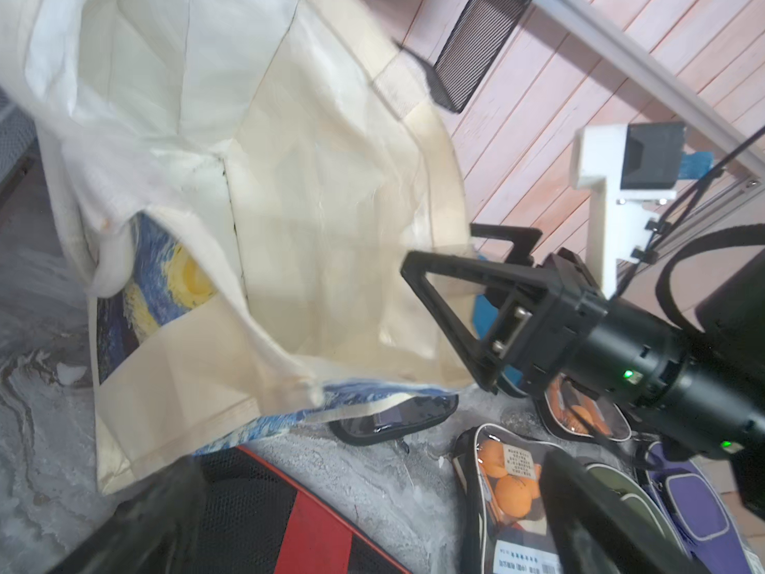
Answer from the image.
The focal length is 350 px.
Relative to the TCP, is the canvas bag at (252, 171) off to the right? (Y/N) N
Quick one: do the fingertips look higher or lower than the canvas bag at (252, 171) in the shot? lower
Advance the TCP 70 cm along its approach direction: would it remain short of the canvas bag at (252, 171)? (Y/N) N
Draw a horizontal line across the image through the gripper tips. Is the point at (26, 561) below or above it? below
